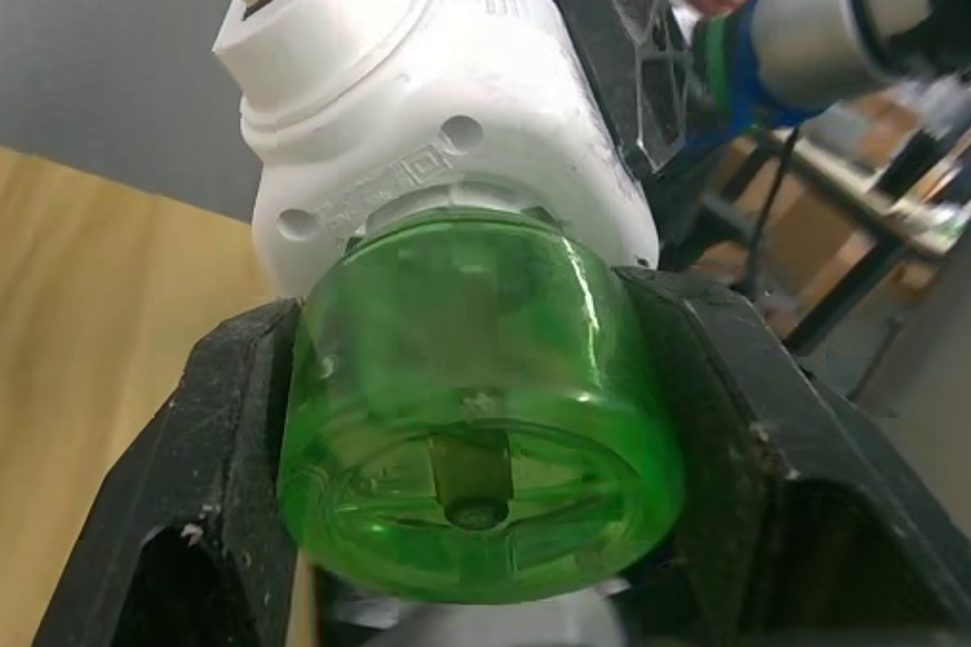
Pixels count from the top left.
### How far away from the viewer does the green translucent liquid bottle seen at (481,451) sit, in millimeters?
I'd estimate 77 mm.

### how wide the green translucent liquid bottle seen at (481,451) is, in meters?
I'd say 0.039 m.

